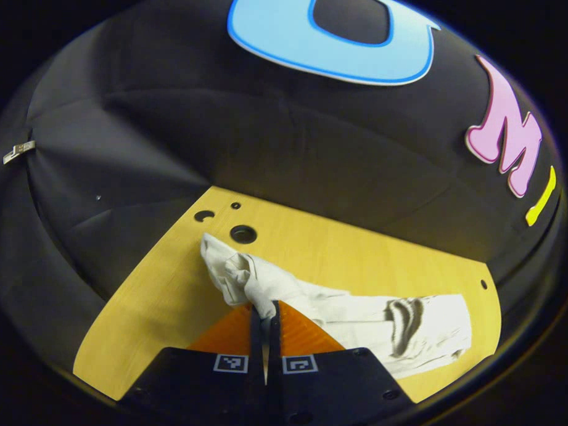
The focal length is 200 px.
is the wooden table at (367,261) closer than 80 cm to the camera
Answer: yes
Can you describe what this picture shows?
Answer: A gripper with orange and black fingers is at a piece of whitish fabric on a light wood-coloured table, with a black backdrop bearing colourful letters behind it.
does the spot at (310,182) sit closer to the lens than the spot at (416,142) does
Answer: no
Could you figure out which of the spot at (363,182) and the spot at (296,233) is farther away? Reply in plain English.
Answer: I'd go with the spot at (296,233).
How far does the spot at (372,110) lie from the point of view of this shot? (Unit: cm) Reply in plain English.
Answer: 22.6 cm.
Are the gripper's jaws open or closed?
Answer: Closed, or very nearly so
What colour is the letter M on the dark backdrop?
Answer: The letter M is pink.
